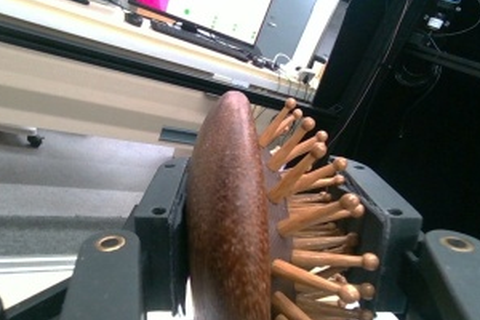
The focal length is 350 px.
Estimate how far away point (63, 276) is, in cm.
37.7
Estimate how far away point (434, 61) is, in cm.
116.3
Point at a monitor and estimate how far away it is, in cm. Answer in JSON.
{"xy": [216, 2], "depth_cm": 152.4}
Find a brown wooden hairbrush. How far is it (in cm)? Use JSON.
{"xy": [284, 304], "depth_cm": 8.0}
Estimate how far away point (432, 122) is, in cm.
123.5
